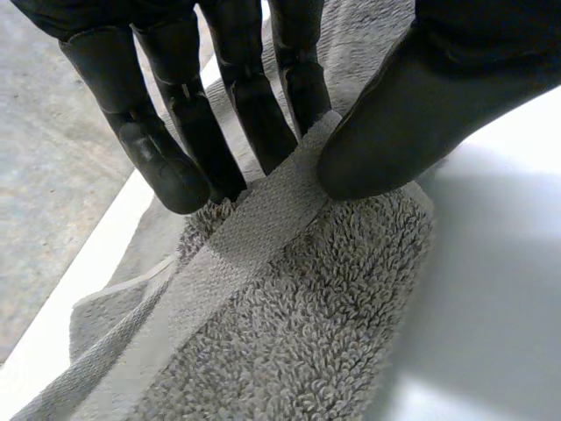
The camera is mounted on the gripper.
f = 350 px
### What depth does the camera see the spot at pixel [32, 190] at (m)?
Approximately 0.541 metres

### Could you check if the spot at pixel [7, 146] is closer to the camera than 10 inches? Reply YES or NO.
NO

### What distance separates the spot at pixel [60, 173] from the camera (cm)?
Approximately 56.3 centimetres

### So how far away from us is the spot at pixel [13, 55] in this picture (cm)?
Approximately 52.0 centimetres

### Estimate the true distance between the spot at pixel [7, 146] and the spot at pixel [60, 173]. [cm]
Approximately 7.7 centimetres

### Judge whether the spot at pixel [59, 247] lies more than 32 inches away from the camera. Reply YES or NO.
NO

